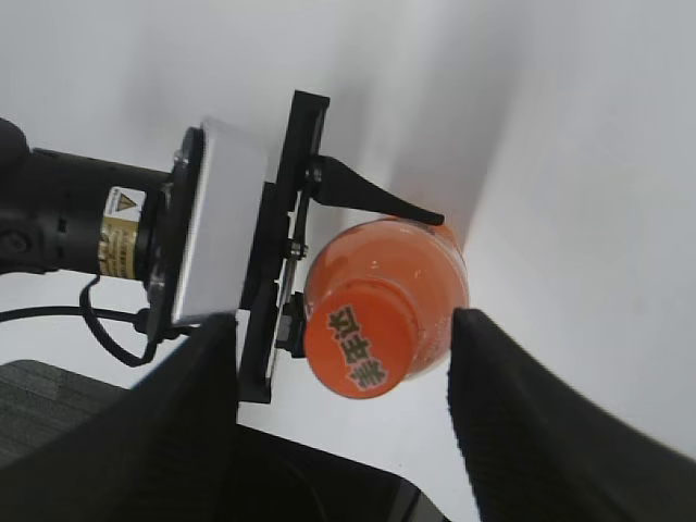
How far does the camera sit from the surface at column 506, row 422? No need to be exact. It's 3 in away.
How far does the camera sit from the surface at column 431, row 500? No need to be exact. It's 15 in away.
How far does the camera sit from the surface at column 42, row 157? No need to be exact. It's 10 in away.
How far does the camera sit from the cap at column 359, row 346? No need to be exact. It's 6 in away.
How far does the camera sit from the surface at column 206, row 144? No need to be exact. It's 7 in away.
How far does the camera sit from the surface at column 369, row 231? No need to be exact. It's 8 in away.
